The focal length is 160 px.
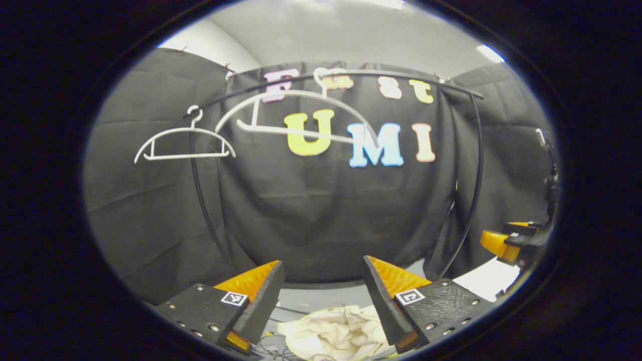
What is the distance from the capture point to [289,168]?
86.1 cm

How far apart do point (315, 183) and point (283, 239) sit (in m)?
0.46

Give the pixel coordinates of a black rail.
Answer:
(351, 75)

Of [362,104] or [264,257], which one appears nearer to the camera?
[362,104]

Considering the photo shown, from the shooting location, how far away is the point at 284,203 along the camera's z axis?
88.9 centimetres

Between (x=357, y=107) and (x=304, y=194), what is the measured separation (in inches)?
23.97

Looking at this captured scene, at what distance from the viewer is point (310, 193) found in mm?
874

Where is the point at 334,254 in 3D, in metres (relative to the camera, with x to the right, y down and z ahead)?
(0.085, 0.508, 0.891)

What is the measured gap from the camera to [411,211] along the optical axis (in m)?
0.74

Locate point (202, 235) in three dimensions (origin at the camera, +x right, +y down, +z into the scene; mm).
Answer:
(-762, 392, 779)

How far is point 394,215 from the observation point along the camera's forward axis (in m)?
0.76

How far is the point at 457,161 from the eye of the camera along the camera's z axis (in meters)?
0.61

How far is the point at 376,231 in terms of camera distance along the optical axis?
796mm

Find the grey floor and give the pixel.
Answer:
[321, 301]

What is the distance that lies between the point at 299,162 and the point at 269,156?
0.18 m

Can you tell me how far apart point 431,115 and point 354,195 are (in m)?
0.65

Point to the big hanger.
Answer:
(290, 132)

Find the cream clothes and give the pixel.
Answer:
[333, 333]

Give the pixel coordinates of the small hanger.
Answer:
(184, 143)

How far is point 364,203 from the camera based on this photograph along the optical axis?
0.79 meters
